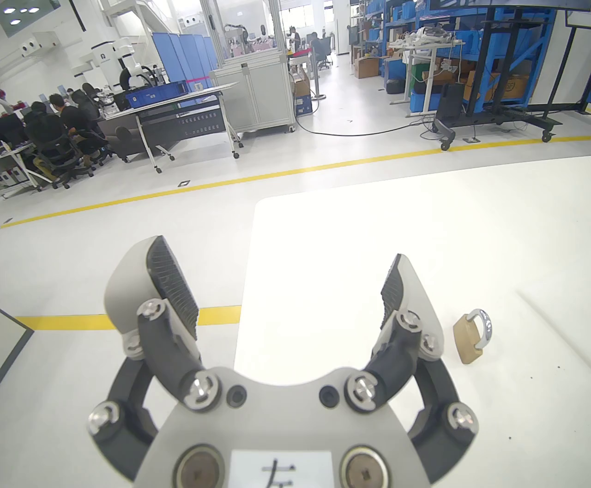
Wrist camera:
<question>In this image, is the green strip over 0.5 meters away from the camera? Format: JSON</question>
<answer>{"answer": null}</answer>
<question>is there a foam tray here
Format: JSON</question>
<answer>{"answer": false}</answer>
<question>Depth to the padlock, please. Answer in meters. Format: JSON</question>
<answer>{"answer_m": 0.24}</answer>
